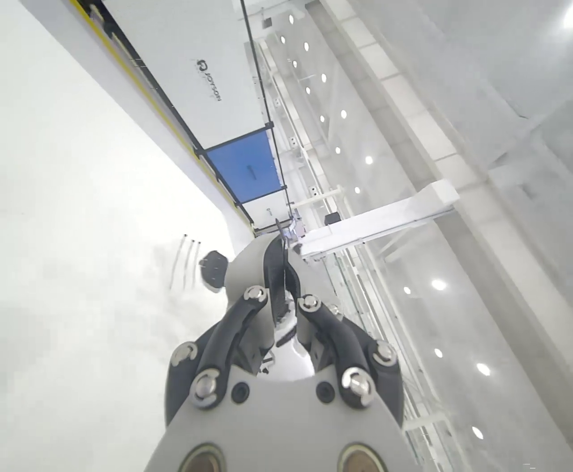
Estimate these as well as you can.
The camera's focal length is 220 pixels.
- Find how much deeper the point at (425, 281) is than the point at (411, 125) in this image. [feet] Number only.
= 2.2
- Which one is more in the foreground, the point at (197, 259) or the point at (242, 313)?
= point at (242, 313)
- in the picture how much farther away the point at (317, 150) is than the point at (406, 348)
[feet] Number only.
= 2.7
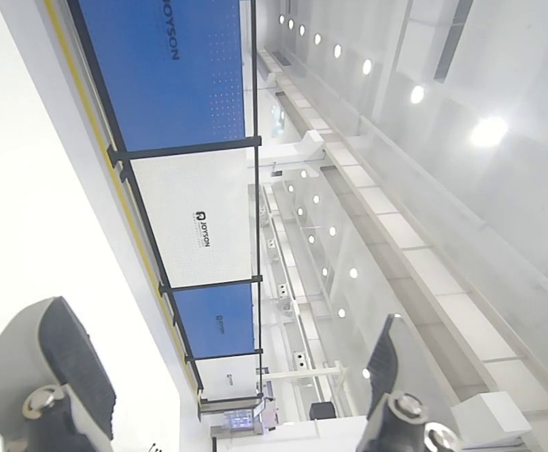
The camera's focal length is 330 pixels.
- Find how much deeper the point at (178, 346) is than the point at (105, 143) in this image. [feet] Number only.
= 2.6
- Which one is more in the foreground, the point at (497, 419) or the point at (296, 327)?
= point at (497, 419)
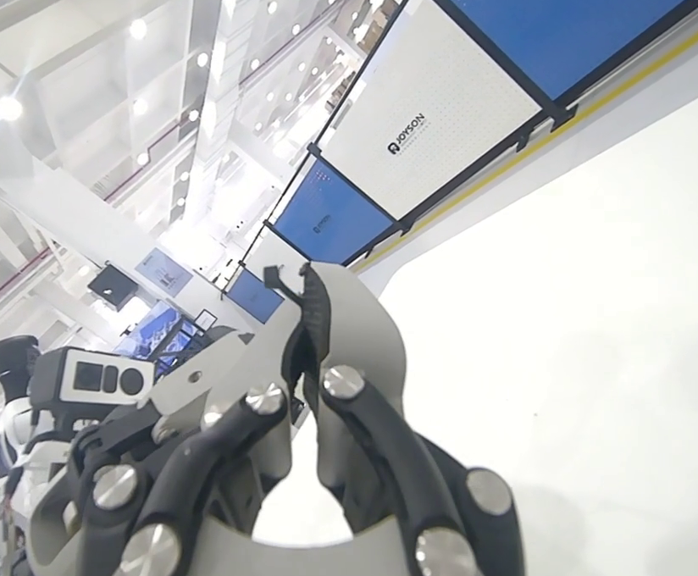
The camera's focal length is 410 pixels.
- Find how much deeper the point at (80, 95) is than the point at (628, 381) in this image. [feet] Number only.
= 17.0
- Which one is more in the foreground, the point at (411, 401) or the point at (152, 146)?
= point at (411, 401)
